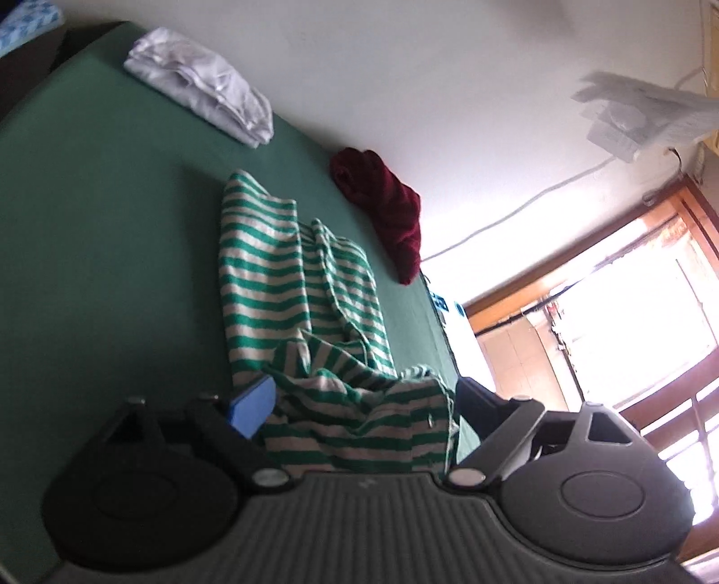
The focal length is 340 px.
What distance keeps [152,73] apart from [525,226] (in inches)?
52.88

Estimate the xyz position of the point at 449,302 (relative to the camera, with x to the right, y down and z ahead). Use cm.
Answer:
(34.9, 0.3, 147.0)

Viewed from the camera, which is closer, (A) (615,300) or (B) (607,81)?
(B) (607,81)

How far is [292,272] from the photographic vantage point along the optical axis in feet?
1.17

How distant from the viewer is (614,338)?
2377 millimetres

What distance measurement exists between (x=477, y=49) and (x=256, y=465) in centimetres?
79.4

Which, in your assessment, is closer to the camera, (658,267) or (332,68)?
(332,68)

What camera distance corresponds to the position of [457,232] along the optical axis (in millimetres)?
1171

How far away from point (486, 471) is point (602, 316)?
3.11 m

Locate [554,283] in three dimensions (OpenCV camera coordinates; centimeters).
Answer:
(105.8, -10.5, 173.8)

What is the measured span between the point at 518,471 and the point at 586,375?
3.18 metres

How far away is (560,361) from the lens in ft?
8.89

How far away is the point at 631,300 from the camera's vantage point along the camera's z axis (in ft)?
7.42

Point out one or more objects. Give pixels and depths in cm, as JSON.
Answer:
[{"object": "plain wall", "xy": [405, 68], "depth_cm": 56.8}, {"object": "bench", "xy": [113, 225], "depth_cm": 20.2}]

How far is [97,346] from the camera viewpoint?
15.9cm

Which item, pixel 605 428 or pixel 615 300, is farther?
pixel 615 300

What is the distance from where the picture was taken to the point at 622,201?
4.104 feet

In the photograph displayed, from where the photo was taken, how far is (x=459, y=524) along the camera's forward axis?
0.161ft
